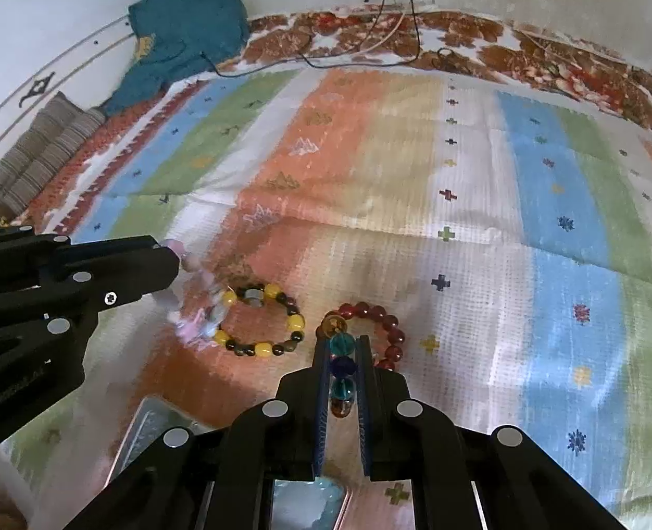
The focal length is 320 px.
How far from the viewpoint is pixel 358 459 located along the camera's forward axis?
0.193 metres

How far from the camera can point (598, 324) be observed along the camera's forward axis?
0.210 meters

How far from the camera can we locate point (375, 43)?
60.7 cm

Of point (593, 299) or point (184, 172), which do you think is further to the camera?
point (184, 172)

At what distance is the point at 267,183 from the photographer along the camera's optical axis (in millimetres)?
368

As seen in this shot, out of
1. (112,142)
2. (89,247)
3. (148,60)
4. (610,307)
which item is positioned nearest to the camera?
(89,247)

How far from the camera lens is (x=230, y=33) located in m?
0.700

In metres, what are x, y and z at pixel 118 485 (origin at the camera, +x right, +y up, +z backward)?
(-0.047, -0.048, -0.047)

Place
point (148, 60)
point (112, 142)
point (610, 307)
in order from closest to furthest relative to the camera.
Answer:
point (610, 307), point (112, 142), point (148, 60)

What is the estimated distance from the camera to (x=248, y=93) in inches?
21.10

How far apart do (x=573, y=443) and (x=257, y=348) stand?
267 mm

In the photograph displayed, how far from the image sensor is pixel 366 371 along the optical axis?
0.313ft

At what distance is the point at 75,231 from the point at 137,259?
0.432 metres

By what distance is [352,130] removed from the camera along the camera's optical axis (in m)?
0.412

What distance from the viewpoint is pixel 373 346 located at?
0.241m

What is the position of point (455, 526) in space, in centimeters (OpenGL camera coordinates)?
(2.2, -4.7, -4.0)

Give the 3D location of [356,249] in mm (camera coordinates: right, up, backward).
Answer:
(28, 14, -294)

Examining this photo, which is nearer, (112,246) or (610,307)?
(112,246)

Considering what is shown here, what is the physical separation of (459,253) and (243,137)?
345 mm

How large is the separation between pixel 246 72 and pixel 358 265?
1.935ft

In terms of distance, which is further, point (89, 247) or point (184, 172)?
point (184, 172)

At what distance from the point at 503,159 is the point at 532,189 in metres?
0.058

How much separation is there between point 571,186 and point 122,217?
23.54 inches
